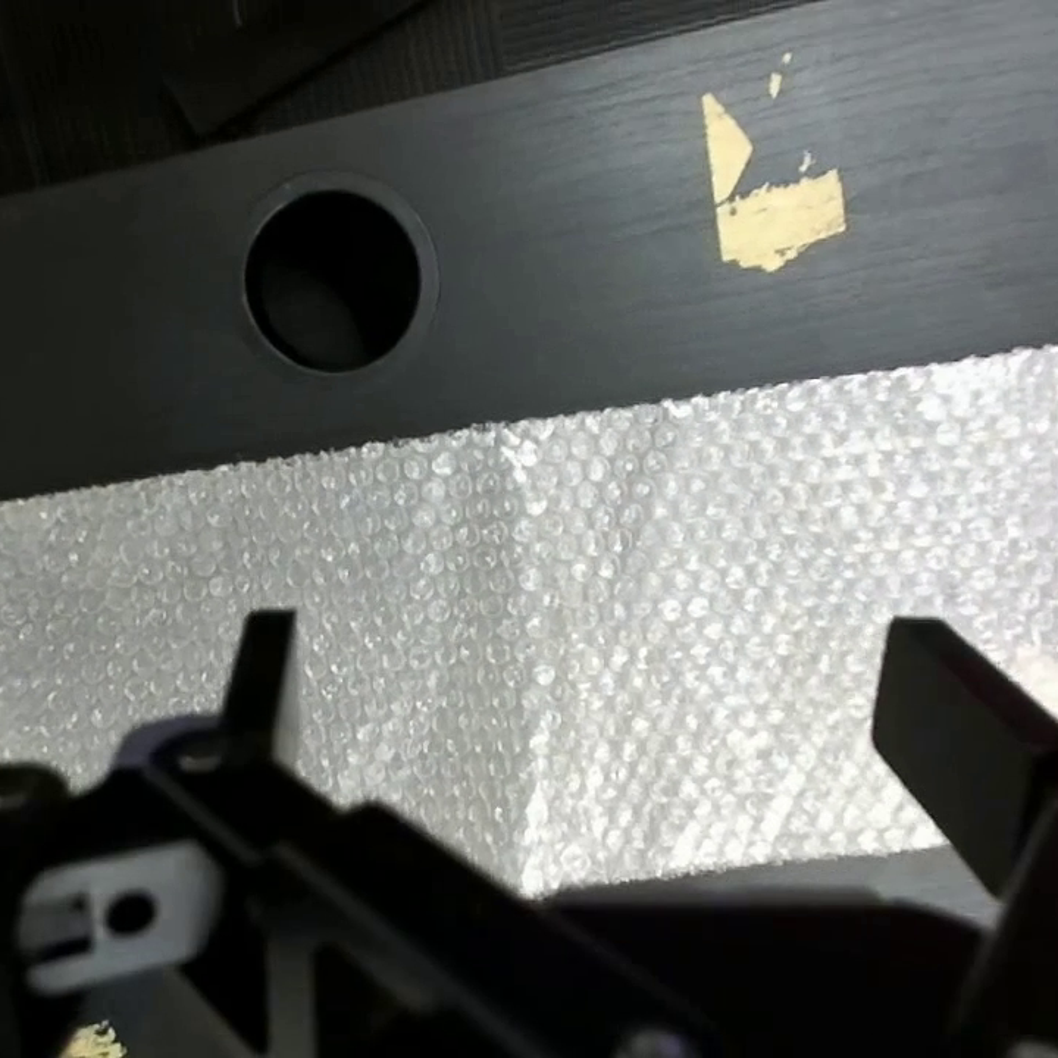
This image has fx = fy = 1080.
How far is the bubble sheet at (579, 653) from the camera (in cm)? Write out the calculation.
Physical size ≈ 21.1 cm
Edges: (546, 419), (611, 880)
Size in pixels = √((611 - 546)² + (880 - 419)²) = 466 px
Depth = focal length × physical size / size in pixels = 1080 × 21.1 / 466 = 48.9 cm
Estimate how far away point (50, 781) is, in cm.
11.1
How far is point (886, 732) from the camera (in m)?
0.15
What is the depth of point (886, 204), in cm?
43.0
